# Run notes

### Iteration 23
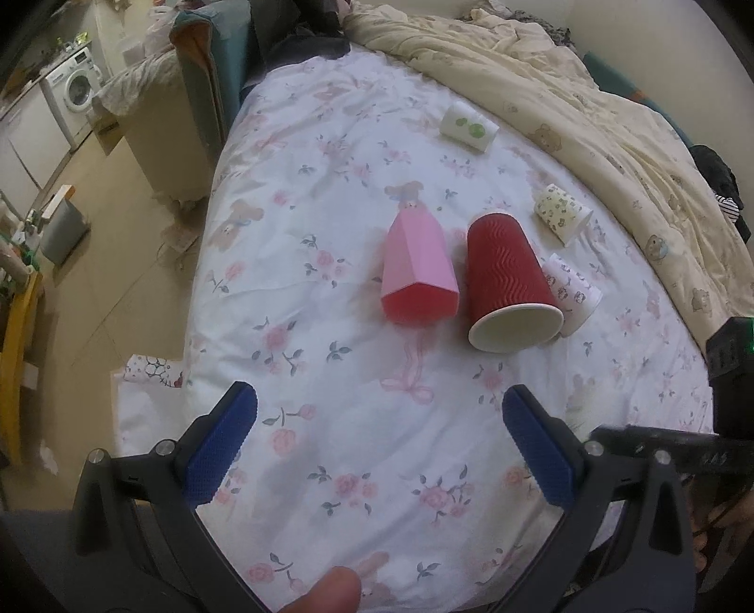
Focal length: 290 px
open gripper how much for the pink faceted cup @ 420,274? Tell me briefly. The pink faceted cup @ 420,274 has a width of 6 centimetres.

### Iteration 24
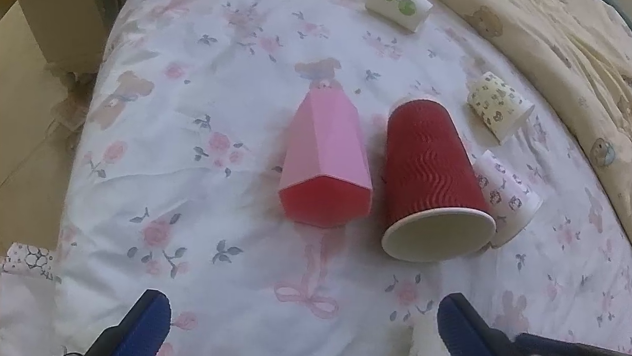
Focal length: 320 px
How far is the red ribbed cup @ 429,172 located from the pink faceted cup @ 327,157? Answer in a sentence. As the crow flies, the red ribbed cup @ 429,172 to the pink faceted cup @ 327,157 is 7 centimetres.
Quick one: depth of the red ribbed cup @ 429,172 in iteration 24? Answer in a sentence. The range from the camera to the red ribbed cup @ 429,172 in iteration 24 is 20 centimetres.
